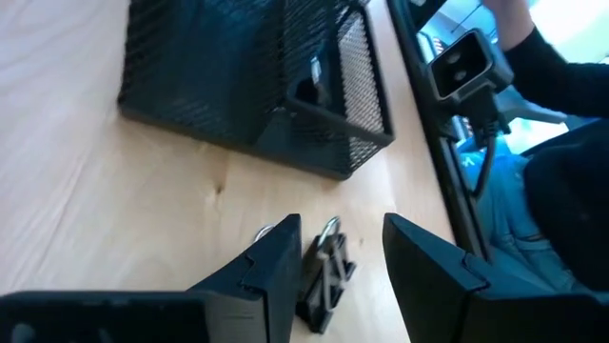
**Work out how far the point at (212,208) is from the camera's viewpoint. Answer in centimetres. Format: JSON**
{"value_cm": 12.1}

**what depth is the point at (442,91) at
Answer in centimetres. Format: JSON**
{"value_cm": 23.7}

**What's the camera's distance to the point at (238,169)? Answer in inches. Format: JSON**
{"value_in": 5.3}

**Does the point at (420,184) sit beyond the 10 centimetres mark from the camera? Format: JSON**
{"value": true}

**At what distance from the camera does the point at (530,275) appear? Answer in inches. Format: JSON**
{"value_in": 24.8}

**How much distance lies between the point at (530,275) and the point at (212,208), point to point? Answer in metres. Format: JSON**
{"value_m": 0.738}

